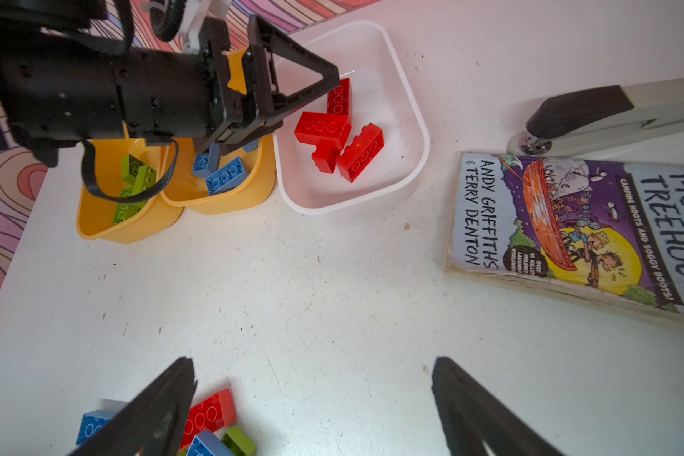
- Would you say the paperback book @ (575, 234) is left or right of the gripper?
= right
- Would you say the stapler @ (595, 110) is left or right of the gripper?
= right
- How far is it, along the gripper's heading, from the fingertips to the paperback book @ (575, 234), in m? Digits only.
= 0.13
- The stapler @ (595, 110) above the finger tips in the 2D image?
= yes
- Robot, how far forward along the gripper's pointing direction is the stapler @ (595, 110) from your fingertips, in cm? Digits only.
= 17
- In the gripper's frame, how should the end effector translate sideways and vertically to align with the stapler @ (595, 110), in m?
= 0.25 to the right and 0.07 up
